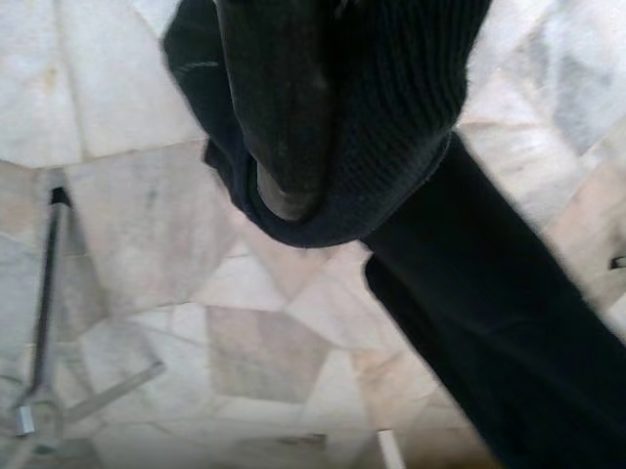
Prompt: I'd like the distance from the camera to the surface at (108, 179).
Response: Depth: 66.7 cm.

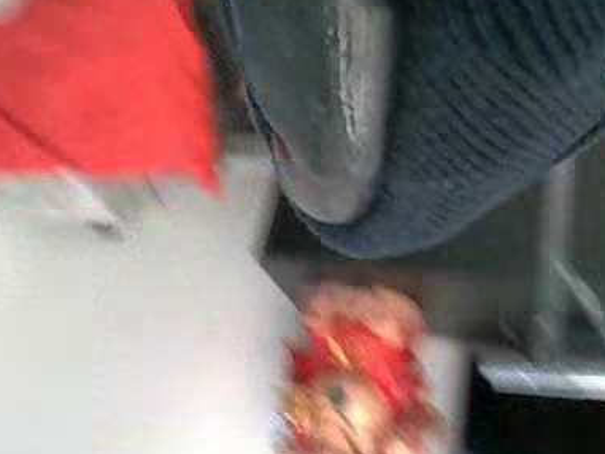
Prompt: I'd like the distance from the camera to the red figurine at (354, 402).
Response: Depth: 108.7 cm.

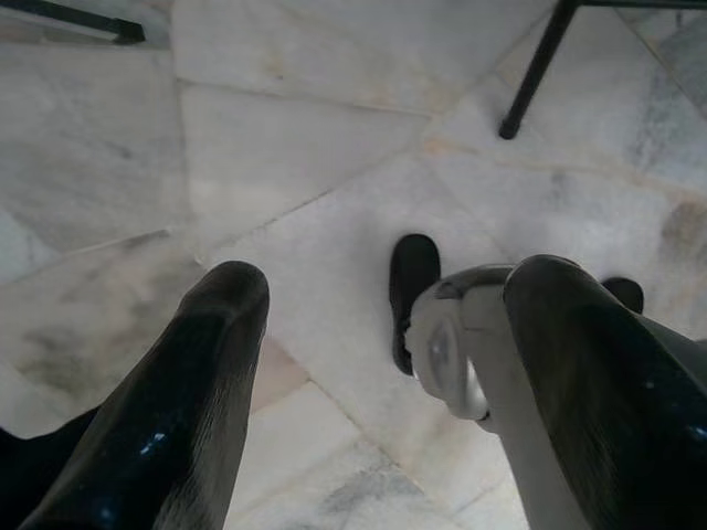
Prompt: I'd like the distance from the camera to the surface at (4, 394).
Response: Depth: 62.4 cm.

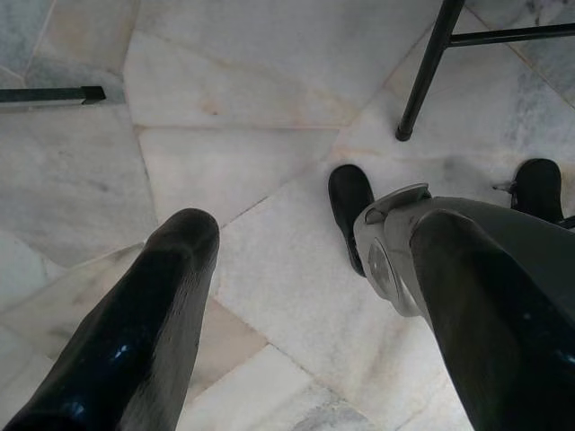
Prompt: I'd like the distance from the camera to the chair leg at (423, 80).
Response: Depth: 46.1 cm.

